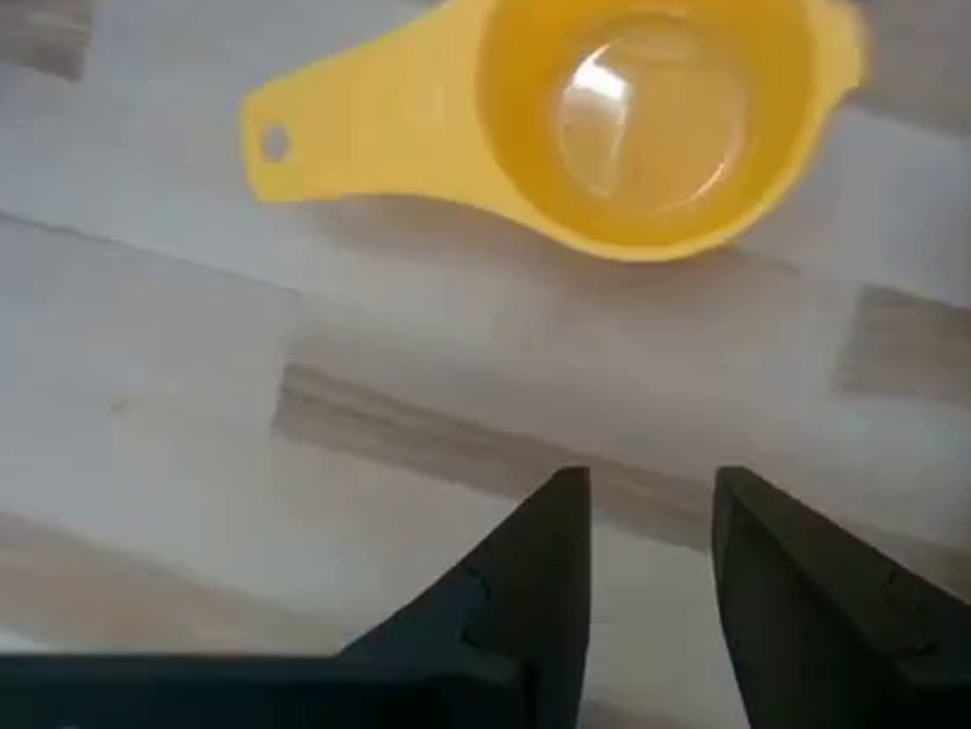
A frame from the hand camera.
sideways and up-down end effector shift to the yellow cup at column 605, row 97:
left: 0.4 cm; up: 5.2 cm
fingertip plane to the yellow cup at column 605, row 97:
13.4 cm
